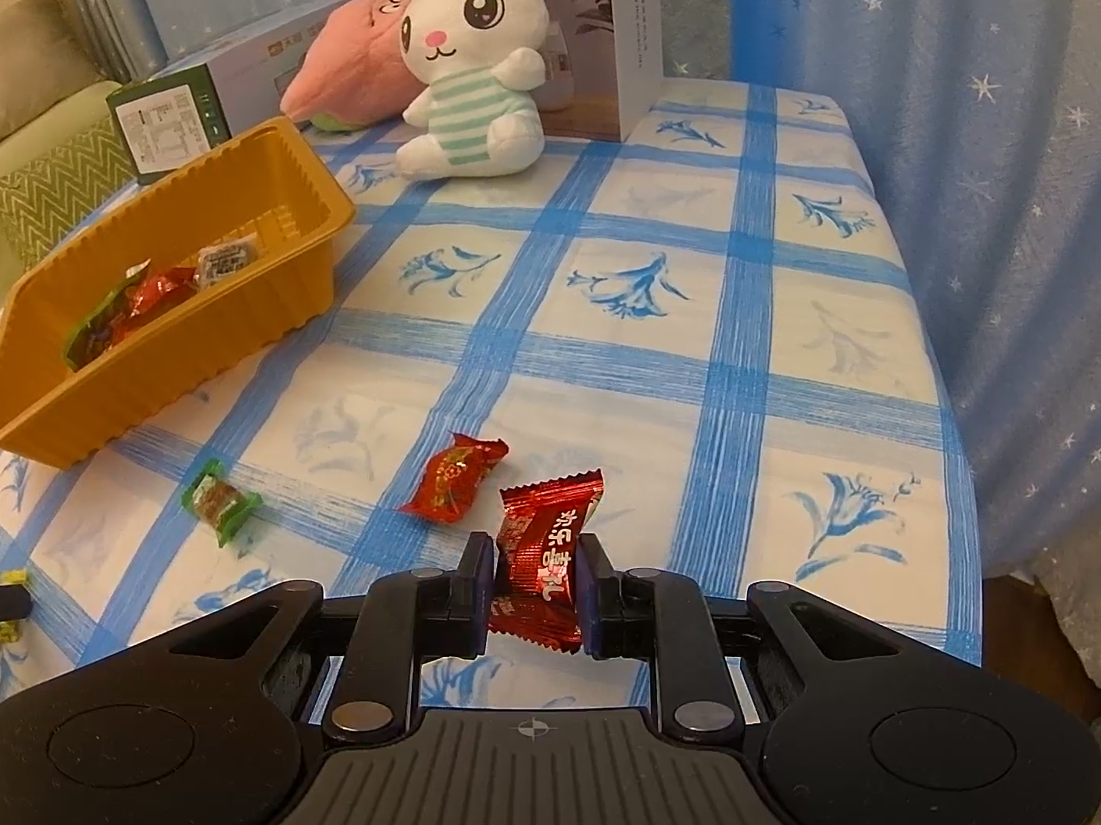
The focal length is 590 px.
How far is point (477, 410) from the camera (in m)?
0.27
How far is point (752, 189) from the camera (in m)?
0.36
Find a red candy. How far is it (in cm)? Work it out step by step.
Pixel: (453, 475)
Endpoints: (425, 518), (479, 440)
Apparent size = √((479 - 425)² + (518 - 440)²) = 95 px
Actual size ≈ 3.9 cm
Depth = focal length · actual size / apparent size = 590 · 3.9 / 95 = 24.2 cm
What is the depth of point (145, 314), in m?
0.32
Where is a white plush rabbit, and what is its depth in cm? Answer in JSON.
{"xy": [475, 27], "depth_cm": 32.2}
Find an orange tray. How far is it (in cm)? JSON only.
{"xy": [262, 182], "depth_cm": 40.0}
